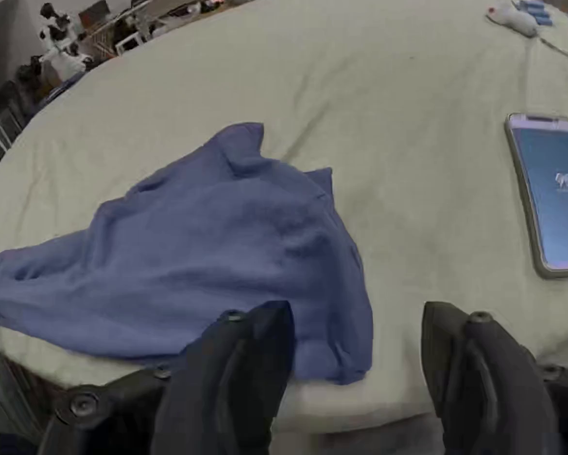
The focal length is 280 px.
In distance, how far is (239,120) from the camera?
30.1 cm

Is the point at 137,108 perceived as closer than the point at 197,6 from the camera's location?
Yes

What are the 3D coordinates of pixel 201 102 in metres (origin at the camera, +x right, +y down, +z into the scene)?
(-0.125, -0.170, 0.362)

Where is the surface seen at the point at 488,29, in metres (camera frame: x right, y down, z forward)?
(0.313, -0.317, 0.275)

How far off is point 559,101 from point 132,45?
147.51 inches

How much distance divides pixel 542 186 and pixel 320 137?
194 millimetres

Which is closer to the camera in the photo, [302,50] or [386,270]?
[386,270]

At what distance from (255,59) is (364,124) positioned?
0.277m

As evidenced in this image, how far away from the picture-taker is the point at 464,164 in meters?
0.174

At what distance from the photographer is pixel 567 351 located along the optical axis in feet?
0.291

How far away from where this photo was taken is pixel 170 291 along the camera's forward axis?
215 mm

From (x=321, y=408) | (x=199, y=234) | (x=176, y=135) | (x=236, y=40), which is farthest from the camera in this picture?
(x=236, y=40)

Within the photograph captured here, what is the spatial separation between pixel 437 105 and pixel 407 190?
11.1 centimetres

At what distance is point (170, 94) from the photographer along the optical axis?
421 mm

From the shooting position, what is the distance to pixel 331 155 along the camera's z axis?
8.86 inches

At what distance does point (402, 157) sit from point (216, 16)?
984mm

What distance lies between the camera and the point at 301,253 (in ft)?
0.630

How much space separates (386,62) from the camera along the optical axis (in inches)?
11.22

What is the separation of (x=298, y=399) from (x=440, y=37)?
1.505 feet

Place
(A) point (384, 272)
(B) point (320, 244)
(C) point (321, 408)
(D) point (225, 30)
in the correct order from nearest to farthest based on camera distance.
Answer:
(C) point (321, 408), (A) point (384, 272), (B) point (320, 244), (D) point (225, 30)

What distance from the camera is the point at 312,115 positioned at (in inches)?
10.40

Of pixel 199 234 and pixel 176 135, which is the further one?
pixel 176 135

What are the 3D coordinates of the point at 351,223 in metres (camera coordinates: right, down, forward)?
(0.046, -0.003, 0.186)
